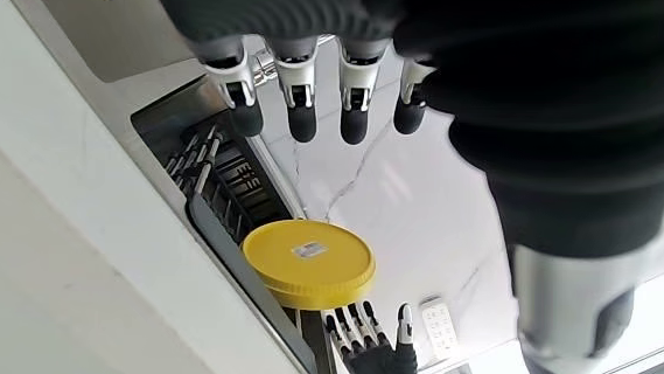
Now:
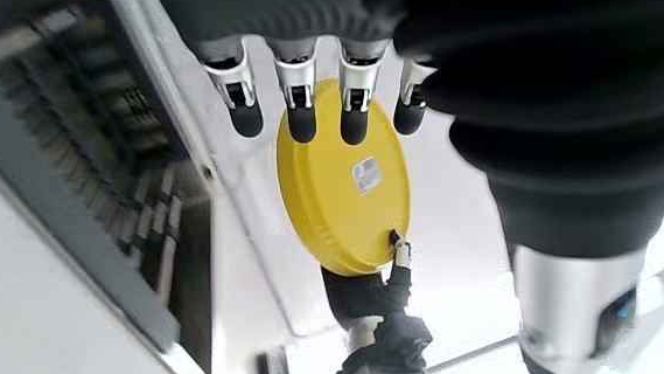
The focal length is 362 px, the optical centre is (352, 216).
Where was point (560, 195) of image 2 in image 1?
on the gripper
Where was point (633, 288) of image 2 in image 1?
on the gripper
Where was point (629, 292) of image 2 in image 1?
on the gripper
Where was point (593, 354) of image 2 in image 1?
on the gripper
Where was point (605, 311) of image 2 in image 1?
on the gripper
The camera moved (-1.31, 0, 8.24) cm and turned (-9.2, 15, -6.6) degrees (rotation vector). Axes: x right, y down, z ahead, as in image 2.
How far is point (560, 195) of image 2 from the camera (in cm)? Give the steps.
Same point in image 1: it moves with the camera, so can't triangulate
Depth by eye ≈ 6.2 cm
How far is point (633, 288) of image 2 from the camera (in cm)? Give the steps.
Same point in image 1: it moves with the camera, so can't triangulate
Depth by eye ≈ 7.3 cm
